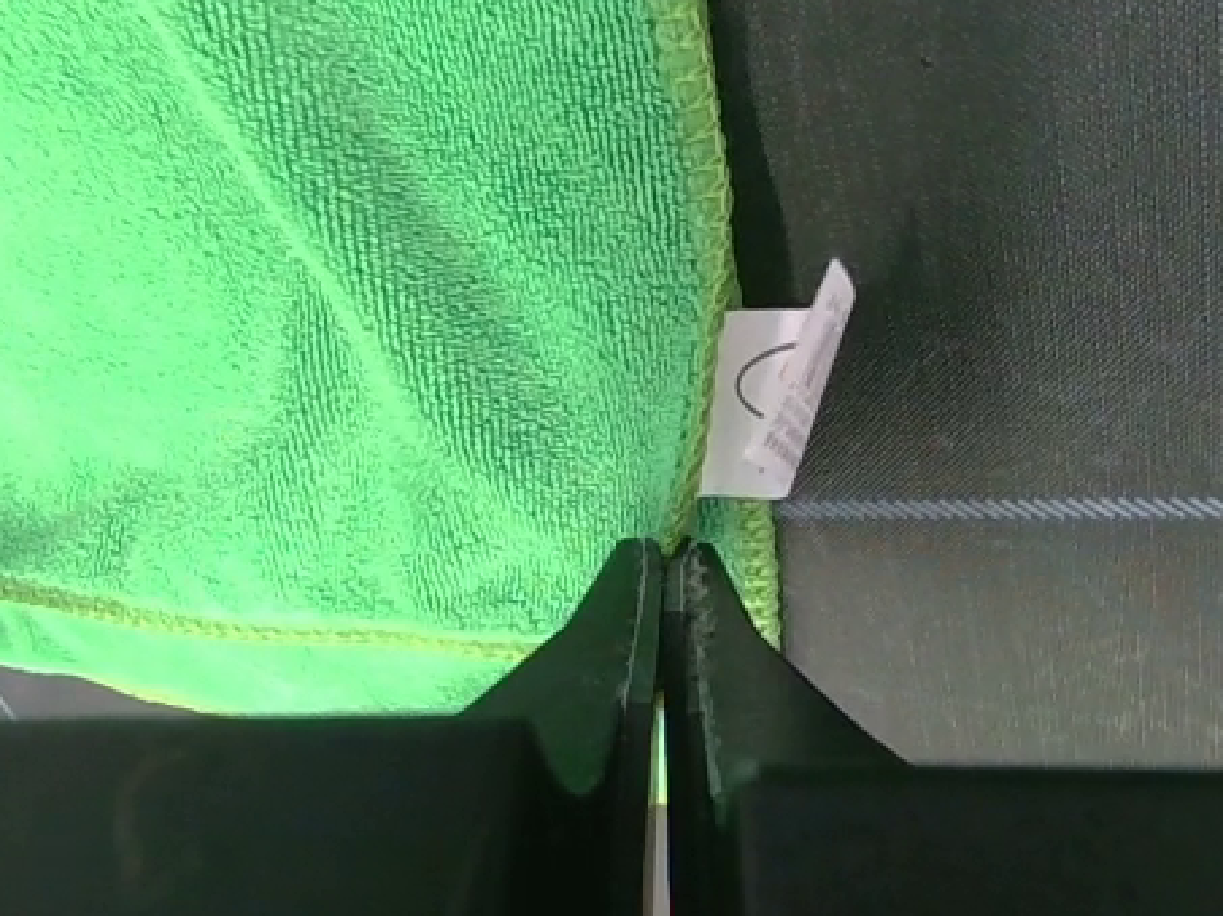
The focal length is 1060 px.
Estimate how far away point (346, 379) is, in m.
0.159
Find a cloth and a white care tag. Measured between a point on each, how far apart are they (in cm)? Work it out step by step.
Cloth: pixel (276, 282), depth ≈ 15.6 cm
White care tag: pixel (773, 352), depth ≈ 13.4 cm
Gap across the image ≈ 7.2 cm
Depth gap = 15.6 − 13.4 = 2.2 cm
Straight-line distance = √(gap across the image² + depth gap²) = √(7.2² + 2.2²) = 7.5 cm
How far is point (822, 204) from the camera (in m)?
0.128
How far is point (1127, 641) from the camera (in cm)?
14.3
